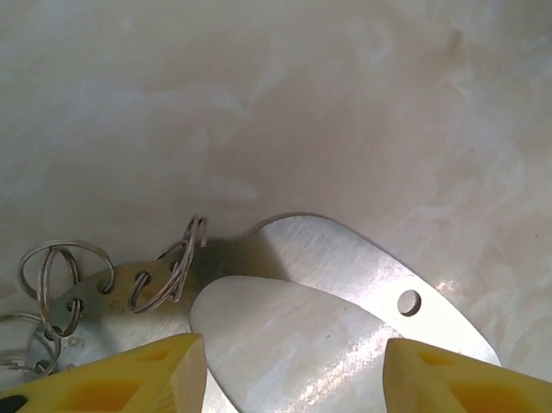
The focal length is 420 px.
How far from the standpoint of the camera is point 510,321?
0.483 ft

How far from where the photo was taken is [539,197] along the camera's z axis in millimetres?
146

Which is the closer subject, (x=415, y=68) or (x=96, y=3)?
(x=96, y=3)

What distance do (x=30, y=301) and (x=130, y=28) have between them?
7.9 centimetres

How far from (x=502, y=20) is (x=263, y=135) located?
92 mm

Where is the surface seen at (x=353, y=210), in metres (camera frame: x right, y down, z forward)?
(0.024, 0.001, 0.132)

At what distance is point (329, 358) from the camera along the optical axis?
13.4 centimetres

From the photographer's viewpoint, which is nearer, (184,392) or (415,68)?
(184,392)

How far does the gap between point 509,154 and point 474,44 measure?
4.0 cm

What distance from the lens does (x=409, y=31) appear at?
13.1 cm

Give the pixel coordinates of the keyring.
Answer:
[363,264]

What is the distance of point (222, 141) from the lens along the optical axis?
12.2 centimetres

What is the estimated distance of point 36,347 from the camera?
11.6cm

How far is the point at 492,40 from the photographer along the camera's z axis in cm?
13.7

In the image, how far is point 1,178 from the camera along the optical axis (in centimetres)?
11.1

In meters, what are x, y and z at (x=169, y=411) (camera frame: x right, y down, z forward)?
(-0.018, 0.035, 0.071)

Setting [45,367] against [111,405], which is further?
[45,367]

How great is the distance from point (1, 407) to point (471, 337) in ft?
0.448
